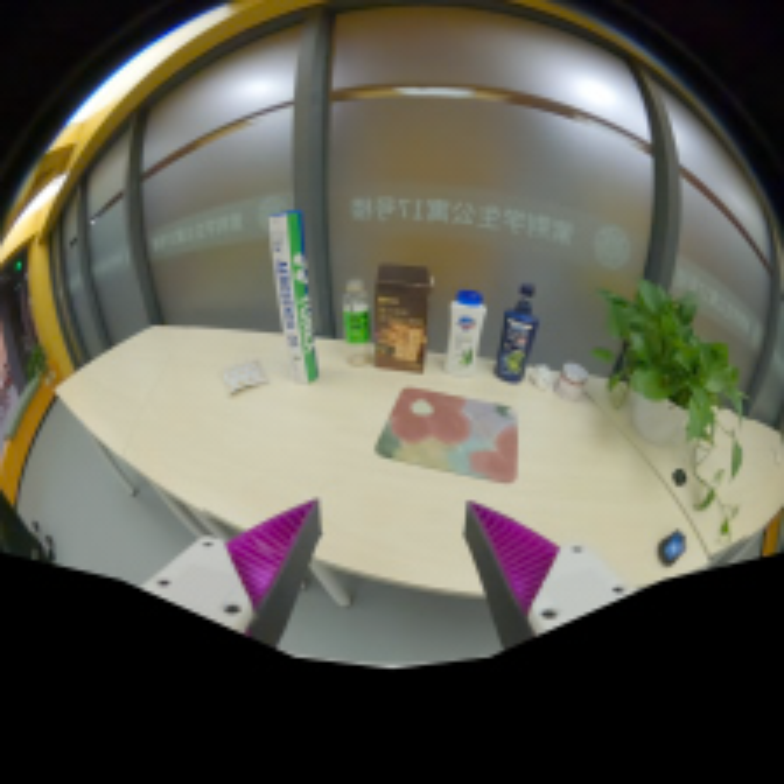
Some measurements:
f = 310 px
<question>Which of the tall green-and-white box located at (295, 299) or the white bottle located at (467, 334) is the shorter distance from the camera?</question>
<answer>The tall green-and-white box</answer>
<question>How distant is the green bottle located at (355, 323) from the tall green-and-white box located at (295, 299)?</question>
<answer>16.5cm</answer>
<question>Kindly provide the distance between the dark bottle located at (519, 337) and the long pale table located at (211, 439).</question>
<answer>69.8cm</answer>
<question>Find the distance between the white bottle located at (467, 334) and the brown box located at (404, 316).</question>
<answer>14.5cm</answer>
